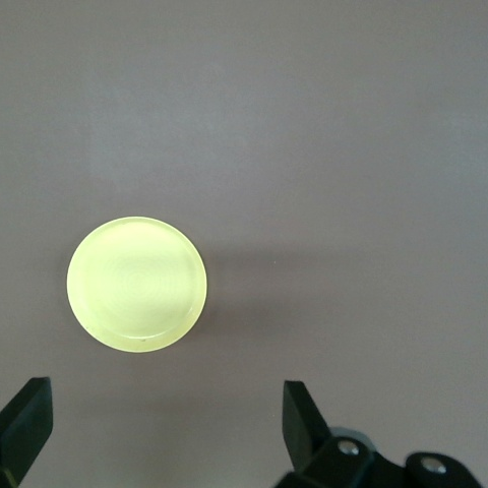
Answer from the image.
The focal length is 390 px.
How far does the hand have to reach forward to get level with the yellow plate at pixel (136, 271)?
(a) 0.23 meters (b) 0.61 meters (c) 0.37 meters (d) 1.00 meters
c
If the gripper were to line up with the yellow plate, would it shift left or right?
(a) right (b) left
b
